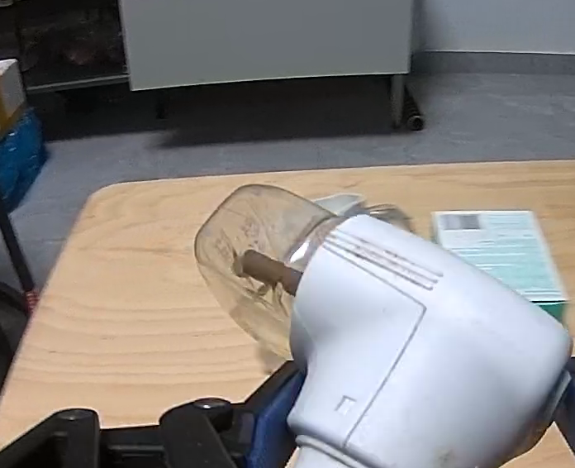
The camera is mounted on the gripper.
> Estimate the camera's range to the point at (243, 218). Give it in centimeters. Return JSON.
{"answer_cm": 15}
> For this image, determine the depth of the point at (176, 313). Give it in centimeters. Return JSON.
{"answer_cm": 39}
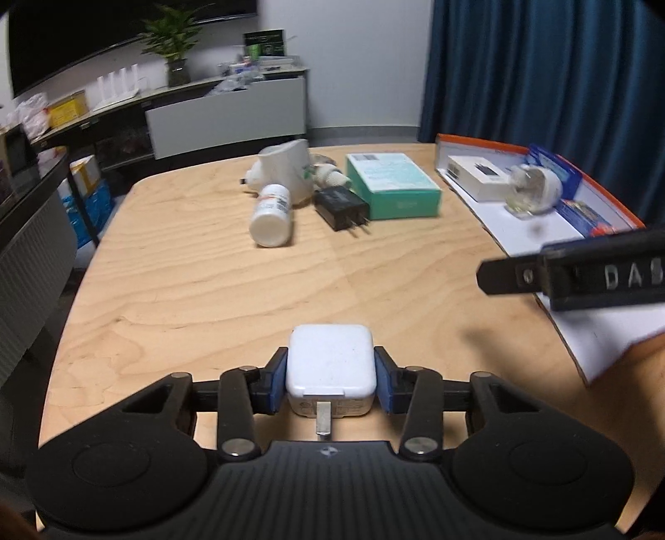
> Estimate the camera's range to the point at (326, 133). Give it in centimeters. Return JSON.
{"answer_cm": 161}
> For this image, determine the depth of the point at (419, 240). Give it in centimeters. Return JSON.
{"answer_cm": 26}
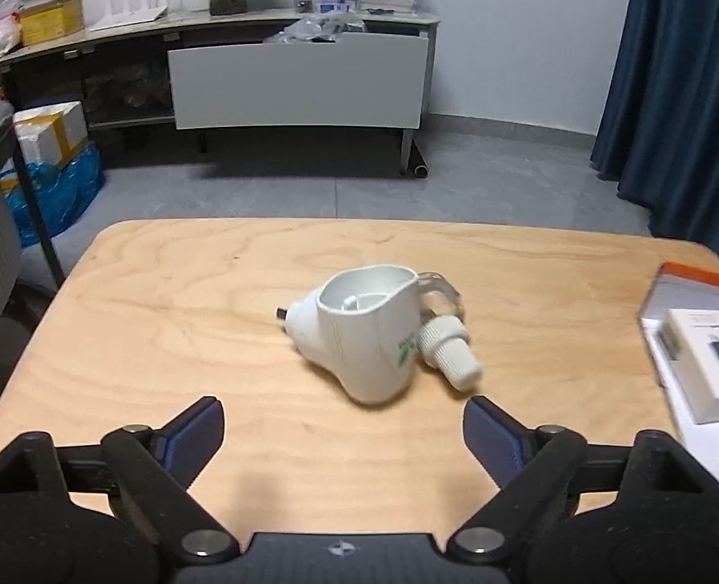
> Estimate the camera's range to the point at (514, 16). Give it in centimeters. Return JSON.
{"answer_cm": 129}
> For this image, determine the depth of the point at (141, 51). Give it in centimeters. Return JSON.
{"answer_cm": 105}
